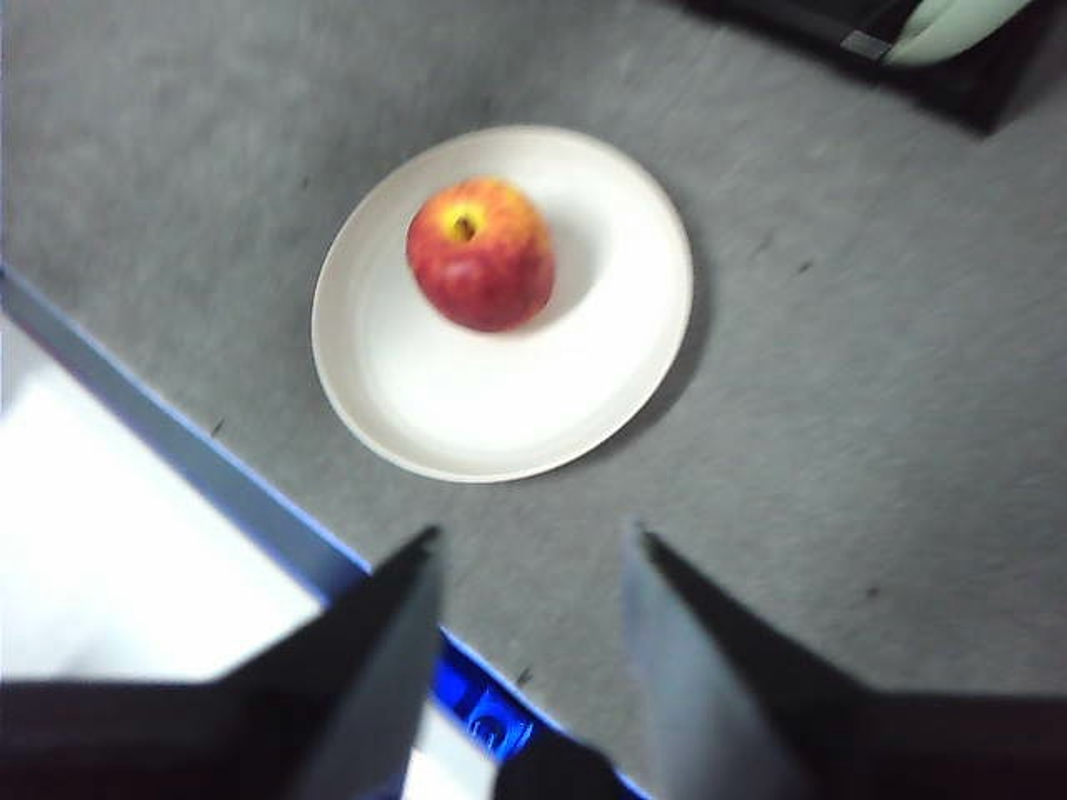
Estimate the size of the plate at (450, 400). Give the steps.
Physical size ≈ 20.5 cm
Edge pixels: (314, 304), (691, 304)
Apparent size = 691 - 314 = 377 px
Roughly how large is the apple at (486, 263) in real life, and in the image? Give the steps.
Physical size ≈ 7.6 cm
Edge pixels: (448, 187), (517, 325)
Apparent size = √((517 - 448)² + (325 - 187)²) = 154 px
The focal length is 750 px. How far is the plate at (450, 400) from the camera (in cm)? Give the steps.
Distance from the camera = focal length × physical size / apparent size = 750 × 20.5 / 377 = 40.8 cm
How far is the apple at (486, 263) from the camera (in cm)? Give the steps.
Distance from the camera = focal length × physical size / apparent size = 750 × 7.6 / 154 = 37.0 cm
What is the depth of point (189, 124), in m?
0.503
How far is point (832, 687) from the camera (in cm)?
8.1
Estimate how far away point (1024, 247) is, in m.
0.377
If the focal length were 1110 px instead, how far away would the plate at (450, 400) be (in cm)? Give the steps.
Distance from the camera = focal length × physical size / apparent size = 1110 × 20.5 / 377 = 60.4 cm
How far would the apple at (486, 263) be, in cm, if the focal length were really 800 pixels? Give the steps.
Distance from the camera = focal length × physical size / apparent size = 800 × 7.6 / 154 = 39.5 cm
